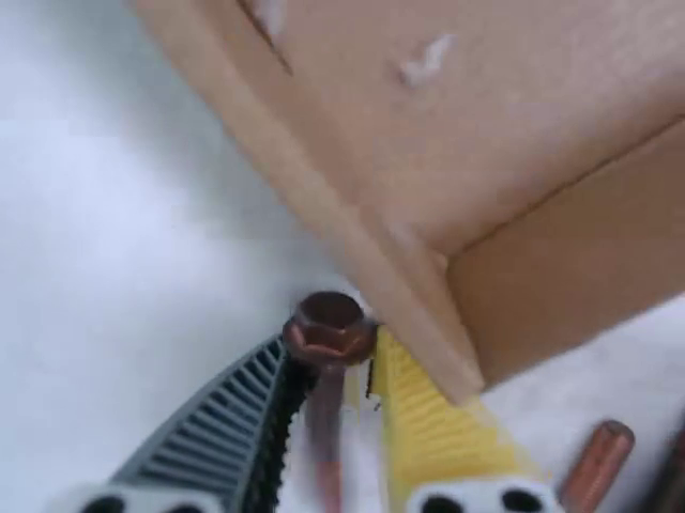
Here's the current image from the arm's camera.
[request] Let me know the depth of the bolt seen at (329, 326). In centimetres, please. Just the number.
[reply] 10.9
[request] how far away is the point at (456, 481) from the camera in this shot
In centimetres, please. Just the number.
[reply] 7.8
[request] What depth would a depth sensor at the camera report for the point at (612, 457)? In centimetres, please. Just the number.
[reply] 14.2
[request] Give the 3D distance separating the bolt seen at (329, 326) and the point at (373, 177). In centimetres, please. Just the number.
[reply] 3.6
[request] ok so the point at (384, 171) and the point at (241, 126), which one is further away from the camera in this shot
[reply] point at (384, 171)
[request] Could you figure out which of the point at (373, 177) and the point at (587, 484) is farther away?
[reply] point at (587, 484)
